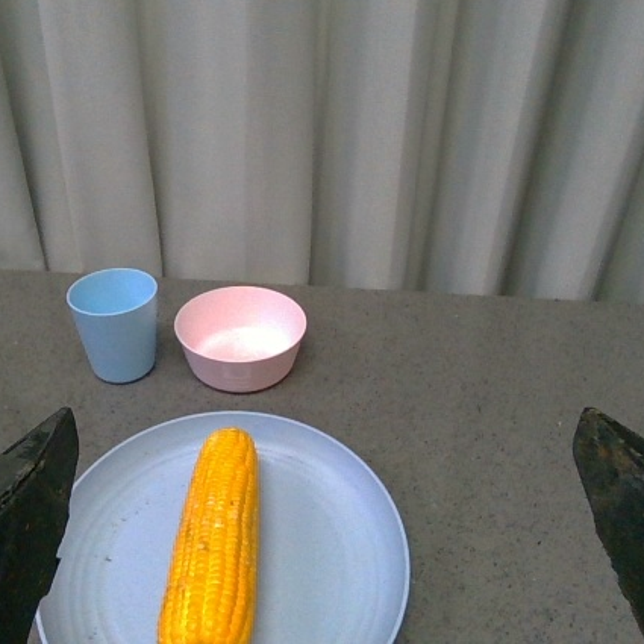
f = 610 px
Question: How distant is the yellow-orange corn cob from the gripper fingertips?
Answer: Close to 27.6 cm.

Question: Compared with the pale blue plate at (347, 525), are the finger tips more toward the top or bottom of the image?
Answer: The finger tips are nearer the top of the image than the pale blue plate at (347, 525).

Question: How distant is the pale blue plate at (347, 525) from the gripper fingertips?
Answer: Close to 33.7 cm.

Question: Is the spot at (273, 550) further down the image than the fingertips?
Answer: Yes.

